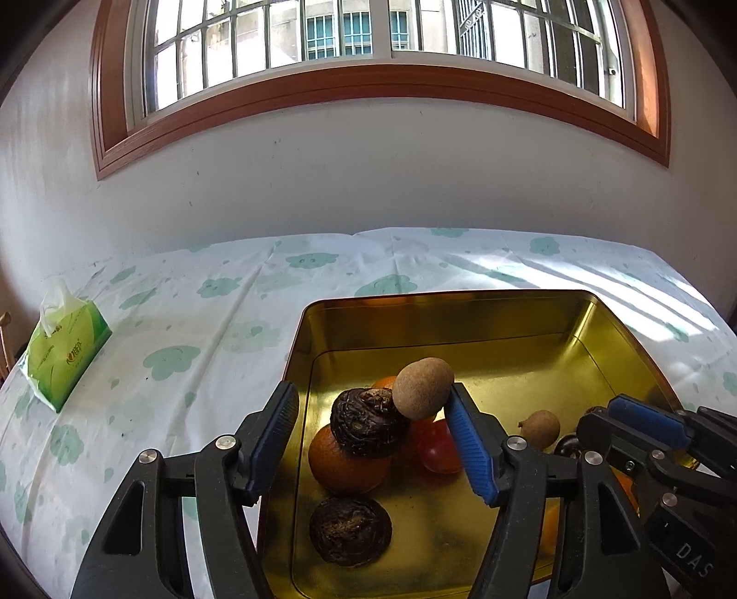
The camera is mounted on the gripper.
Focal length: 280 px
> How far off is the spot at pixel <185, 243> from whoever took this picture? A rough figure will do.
561mm
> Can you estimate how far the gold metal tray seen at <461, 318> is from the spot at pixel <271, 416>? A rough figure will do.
156mm
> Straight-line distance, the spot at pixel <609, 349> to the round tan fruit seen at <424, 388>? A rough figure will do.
182mm
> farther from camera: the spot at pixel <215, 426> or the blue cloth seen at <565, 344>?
not visible
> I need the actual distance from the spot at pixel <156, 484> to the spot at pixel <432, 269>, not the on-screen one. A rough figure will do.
313mm
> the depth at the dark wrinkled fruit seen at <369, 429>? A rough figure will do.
110mm
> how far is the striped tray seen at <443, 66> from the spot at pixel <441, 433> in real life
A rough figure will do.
not in this picture
